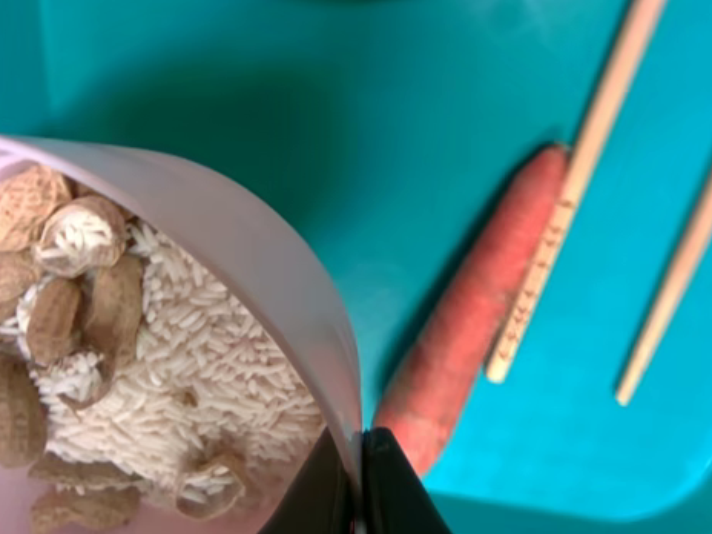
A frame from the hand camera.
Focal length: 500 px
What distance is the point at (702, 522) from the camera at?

It's 20.8 cm away.

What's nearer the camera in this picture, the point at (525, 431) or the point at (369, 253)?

Looks like the point at (369, 253).

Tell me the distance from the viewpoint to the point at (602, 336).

About 18.2 cm.

